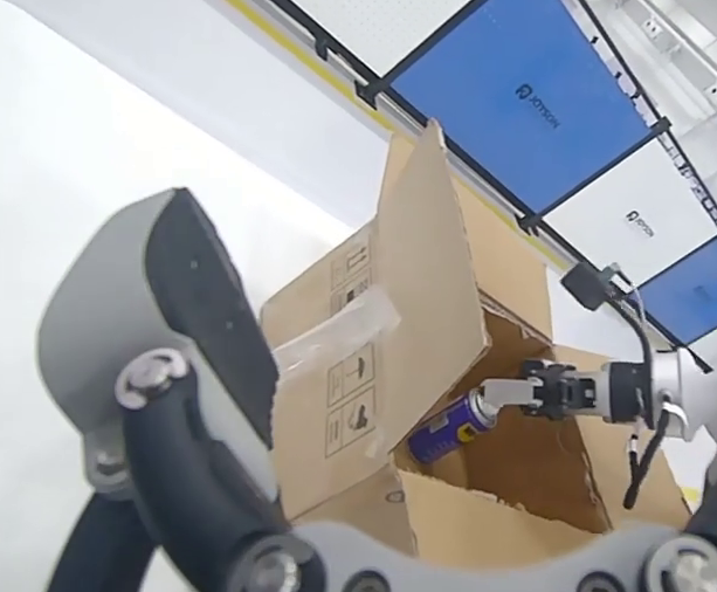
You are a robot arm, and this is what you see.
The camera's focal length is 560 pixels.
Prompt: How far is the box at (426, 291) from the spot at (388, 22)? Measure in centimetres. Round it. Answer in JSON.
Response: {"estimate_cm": 242}

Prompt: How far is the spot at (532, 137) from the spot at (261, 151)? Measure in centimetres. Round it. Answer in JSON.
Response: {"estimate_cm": 182}

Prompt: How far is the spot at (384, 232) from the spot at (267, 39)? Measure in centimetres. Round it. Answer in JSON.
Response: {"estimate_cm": 208}

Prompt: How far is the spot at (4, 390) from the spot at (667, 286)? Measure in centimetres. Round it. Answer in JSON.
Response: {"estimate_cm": 465}

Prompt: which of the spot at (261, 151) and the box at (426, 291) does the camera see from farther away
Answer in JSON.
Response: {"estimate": "spot at (261, 151)"}

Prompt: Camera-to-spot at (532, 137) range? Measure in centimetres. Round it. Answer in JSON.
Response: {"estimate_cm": 302}

